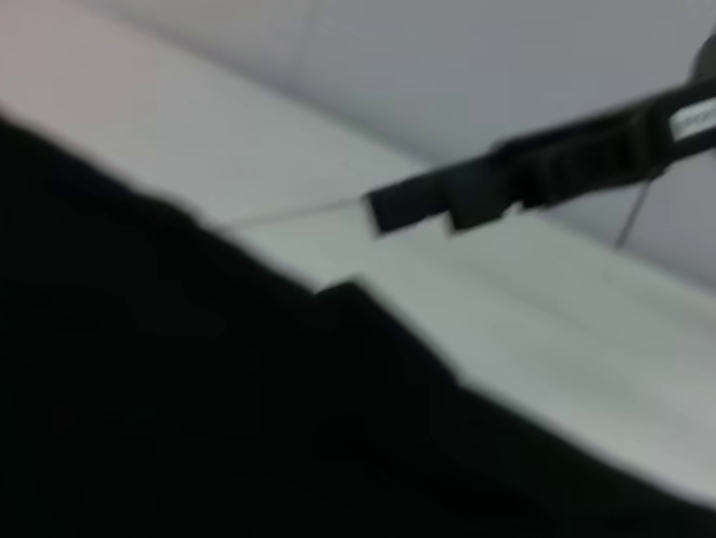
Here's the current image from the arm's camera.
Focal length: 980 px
Please compute the straight-line distance between the shirt at (172,485) and point (227,133). In mm, please.
505 millimeters
How much distance separates the camera from point (115,362) in mm?
421 millimeters
Estimate the distance from the camera to the shirt at (172,485). In mm, please.
361 millimeters
Could you work out the distance between point (115,362) and point (504,316) in mm?
302 millimeters
Work out how far point (227,133) is from the camera's viewpoint. In mm, please.
826 millimeters
Please tell me the depth of point (4,125) as seen from the camera. In mm, please.
623 millimeters
Given point (532,433) and point (504,316), return the one farther from the camera.
point (504,316)
